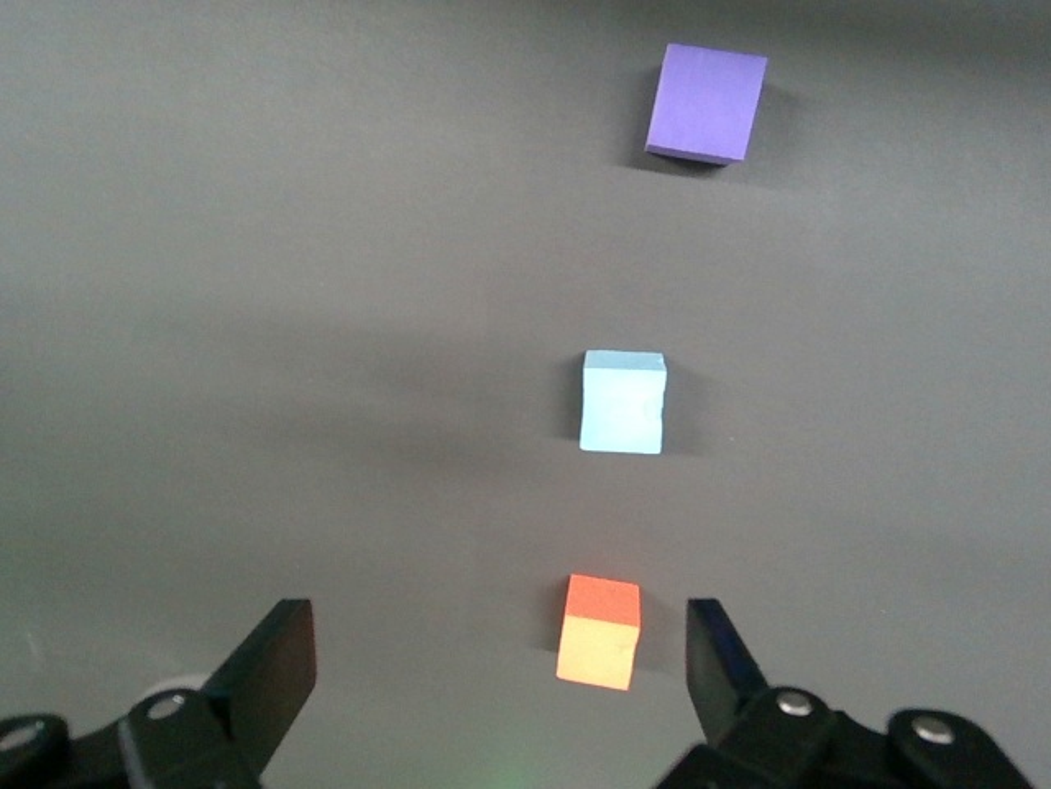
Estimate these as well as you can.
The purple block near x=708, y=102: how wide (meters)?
0.063 meters
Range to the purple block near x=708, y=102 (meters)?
0.392 meters
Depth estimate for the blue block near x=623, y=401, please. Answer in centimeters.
45.1 centimeters
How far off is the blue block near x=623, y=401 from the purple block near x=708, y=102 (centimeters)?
20.0 centimeters
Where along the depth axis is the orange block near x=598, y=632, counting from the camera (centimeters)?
50.8 centimeters
